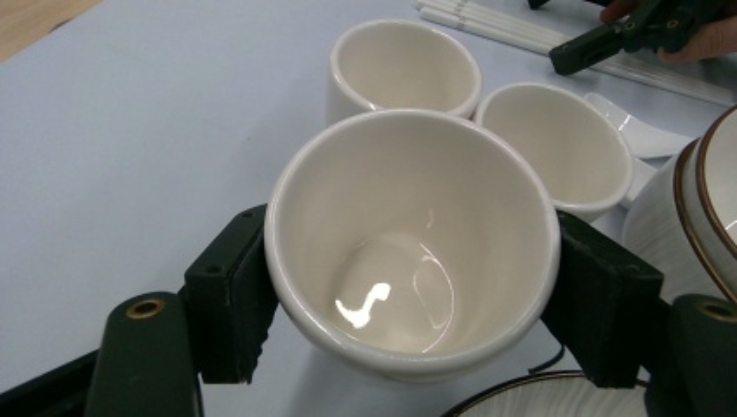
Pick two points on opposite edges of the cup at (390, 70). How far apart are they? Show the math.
Physical size ≈ 6.2 cm
Endpoints: (328, 73), (476, 66)
Size in pixels = √((476 − 328)² + (73 − 66)²) = 148 px
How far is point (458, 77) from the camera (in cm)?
16.3
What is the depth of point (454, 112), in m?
0.141
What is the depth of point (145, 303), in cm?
6.8
